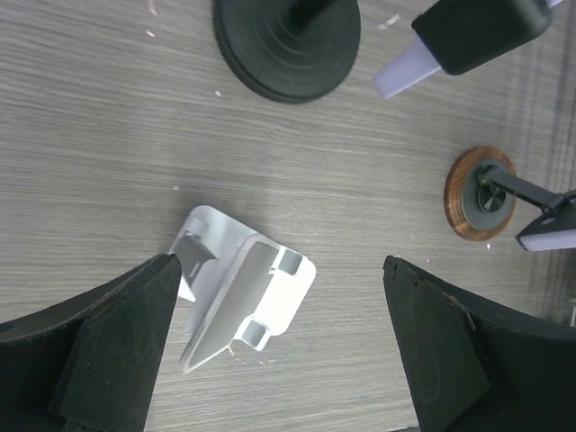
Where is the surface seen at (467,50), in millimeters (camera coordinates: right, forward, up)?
(55, 107, 51)

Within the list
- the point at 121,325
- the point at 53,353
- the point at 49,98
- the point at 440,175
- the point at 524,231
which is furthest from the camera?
the point at 440,175

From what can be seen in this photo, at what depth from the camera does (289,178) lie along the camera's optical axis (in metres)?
0.275

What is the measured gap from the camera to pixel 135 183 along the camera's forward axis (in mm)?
236

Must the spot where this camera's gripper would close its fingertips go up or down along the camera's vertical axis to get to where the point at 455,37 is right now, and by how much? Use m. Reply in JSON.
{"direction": "up", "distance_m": 0.073}

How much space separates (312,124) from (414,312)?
195mm

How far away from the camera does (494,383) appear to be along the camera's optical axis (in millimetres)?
71

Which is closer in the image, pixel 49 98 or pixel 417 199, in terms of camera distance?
pixel 49 98

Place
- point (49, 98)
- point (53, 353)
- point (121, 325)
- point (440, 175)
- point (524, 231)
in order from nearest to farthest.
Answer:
point (53, 353), point (121, 325), point (49, 98), point (524, 231), point (440, 175)

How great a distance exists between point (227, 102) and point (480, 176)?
0.783 ft

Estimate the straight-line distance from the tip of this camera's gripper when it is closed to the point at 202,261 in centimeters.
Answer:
5.2

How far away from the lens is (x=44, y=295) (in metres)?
0.224

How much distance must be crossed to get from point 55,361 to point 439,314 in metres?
0.091

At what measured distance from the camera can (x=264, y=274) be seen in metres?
0.195

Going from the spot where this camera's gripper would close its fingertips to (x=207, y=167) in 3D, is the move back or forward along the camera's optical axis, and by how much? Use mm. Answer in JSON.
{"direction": "forward", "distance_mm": 102}

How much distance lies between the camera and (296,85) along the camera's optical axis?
0.829 ft

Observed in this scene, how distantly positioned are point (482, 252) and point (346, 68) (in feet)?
0.772

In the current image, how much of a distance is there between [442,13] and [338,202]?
0.195 m

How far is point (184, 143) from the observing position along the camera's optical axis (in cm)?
24.4

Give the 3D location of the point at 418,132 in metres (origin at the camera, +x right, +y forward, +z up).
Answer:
(0.115, 0.314, 0.076)

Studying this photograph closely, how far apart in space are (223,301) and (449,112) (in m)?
0.285

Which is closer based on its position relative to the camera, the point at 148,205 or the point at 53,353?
the point at 53,353

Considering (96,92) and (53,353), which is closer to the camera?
(53,353)

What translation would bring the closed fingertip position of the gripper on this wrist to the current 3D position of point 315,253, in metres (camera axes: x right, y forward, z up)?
(0.025, 0.142, -0.011)

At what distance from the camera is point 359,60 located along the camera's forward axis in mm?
285

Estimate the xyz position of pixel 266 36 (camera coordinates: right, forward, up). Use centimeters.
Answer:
(-1.5, 23.9, 12.4)

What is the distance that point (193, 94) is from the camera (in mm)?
242
